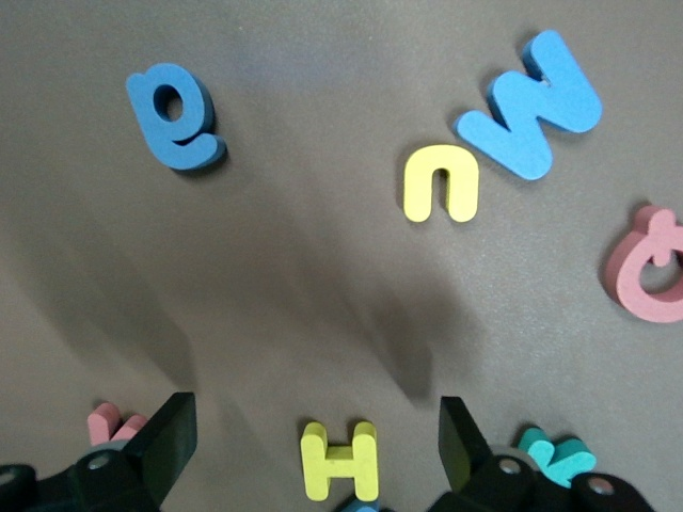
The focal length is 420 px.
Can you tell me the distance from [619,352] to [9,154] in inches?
9.13

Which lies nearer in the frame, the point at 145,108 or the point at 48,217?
the point at 145,108

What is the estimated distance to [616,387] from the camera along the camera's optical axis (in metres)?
0.153

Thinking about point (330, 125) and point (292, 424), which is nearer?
point (330, 125)

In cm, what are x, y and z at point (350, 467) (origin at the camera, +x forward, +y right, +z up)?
(16.1, 0.2, -8.1)

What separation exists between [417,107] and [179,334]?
121 millimetres

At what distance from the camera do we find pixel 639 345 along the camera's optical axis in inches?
5.83

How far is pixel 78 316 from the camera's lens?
0.162m

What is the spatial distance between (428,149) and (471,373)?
0.278ft

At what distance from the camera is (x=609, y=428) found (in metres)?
0.157

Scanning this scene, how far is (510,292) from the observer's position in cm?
14.7

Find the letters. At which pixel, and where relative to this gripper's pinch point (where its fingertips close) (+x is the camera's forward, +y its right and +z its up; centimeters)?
(339, 460), offset (-0.3, 0.8, -1.6)

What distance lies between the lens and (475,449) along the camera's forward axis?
115mm

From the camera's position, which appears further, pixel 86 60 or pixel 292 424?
pixel 292 424

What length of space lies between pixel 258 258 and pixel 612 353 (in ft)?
0.437

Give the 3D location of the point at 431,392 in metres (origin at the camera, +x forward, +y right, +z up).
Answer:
(0.159, 0.033, -0.051)

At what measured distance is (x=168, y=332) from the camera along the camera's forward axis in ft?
0.528

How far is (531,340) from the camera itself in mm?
151
